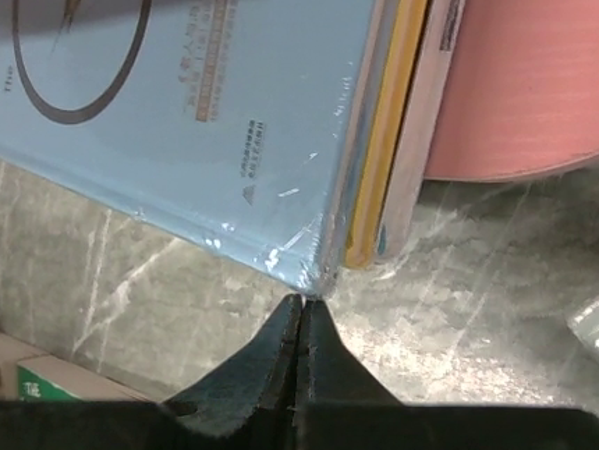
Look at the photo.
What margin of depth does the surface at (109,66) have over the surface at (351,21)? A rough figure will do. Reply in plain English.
Measured from the camera, the surface at (109,66) sits behind the surface at (351,21) by 6 cm.

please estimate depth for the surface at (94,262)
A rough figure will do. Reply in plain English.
The distance from the camera to the surface at (94,262) is 34 cm.

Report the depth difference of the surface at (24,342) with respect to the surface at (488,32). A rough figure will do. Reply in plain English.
The distance from the camera to the surface at (24,342) minus the distance to the surface at (488,32) comes out to 24 cm.

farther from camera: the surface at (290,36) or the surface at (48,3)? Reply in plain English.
Looking at the surface at (290,36) and the surface at (48,3), the one further back is the surface at (48,3).

